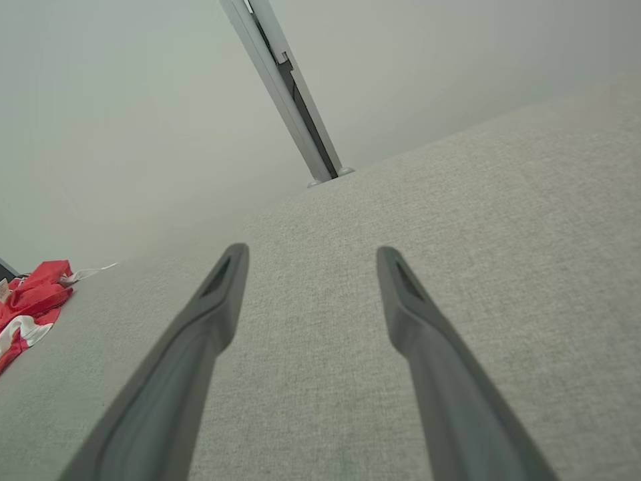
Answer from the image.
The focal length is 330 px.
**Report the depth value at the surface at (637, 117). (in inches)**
Estimated at 10.2 inches.

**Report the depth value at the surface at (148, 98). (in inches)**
Estimated at 25.5 inches.

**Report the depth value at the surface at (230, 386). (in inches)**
Estimated at 8.6 inches.

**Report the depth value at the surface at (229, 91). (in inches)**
Estimated at 25.0 inches.

